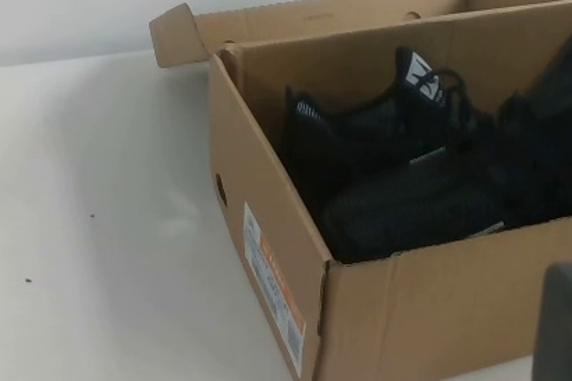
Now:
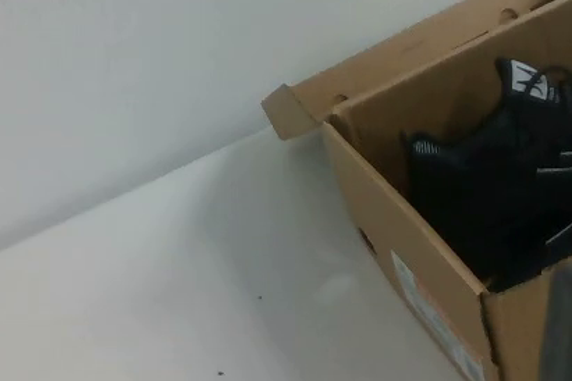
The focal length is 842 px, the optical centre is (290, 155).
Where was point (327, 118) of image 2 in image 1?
[219, 52]
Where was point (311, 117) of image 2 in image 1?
[202, 46]
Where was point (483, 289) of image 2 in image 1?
[330, 258]
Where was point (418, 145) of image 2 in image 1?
[300, 105]
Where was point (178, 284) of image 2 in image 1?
[8, 179]
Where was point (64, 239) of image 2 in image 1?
out of view
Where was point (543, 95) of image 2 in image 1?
[431, 94]
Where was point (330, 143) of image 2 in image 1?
[214, 78]
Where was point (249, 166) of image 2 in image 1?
[118, 83]
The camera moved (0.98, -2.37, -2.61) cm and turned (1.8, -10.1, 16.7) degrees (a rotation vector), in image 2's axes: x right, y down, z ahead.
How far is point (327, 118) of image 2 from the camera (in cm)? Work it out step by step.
Same point in image 1: (219, 52)
Lens distortion: small
With the camera's turn undone = (219, 52) rotated by (-1.8, 10.1, -16.7) degrees = (343, 82)
Shift in y = 82 - 118 = -36 px
Pixels from centre = 82 - 155 = -73 px
Depth = (focal length * move down - pixels from centre * move ahead) / shift = (842 * (-2.37) - (-73) * (-2.61)) / (-36) = (-1995.54 - 190.53) / (-36) = -2186.07 / (-36) = 60.7 cm
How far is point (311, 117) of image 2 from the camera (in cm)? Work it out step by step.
Same point in image 1: (202, 46)
Lens distortion: small
With the camera's turn undone = (202, 46) rotated by (-1.8, 10.1, -16.7) degrees = (325, 81)
Shift in y = 81 - 117 = -36 px
Pixels from centre = 81 - 155 = -74 px
Depth = (focal length * move down - pixels from centre * move ahead) / shift = (842 * (-2.37) - (-74) * (-2.61)) / (-36) = (-1995.54 - 193.14) / (-36) = -2188.68 / (-36) = 60.8 cm
